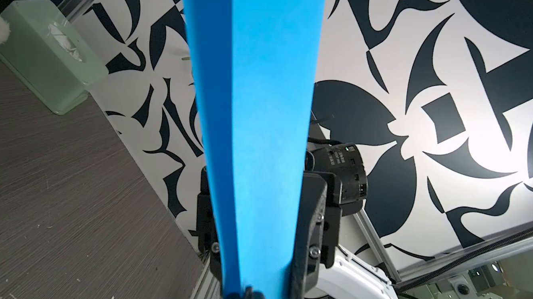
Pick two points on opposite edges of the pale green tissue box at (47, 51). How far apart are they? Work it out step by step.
Real span ≈ 15.4 cm
Edge pixels: (20, 79), (72, 26)
Apparent span = √((72 − 20)² + (79 − 26)²) = 74 px
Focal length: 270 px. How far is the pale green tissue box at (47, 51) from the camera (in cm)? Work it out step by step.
Depth = focal length × real span ÷ apparent span = 270 × 15.4 ÷ 74 = 56.2 cm
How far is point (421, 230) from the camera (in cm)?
69.5
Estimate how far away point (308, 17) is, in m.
0.061
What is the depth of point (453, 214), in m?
0.669
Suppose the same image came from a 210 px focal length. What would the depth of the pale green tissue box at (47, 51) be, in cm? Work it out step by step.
Depth = focal length × real span ÷ apparent span = 210 × 15.4 ÷ 74 = 43.7 cm
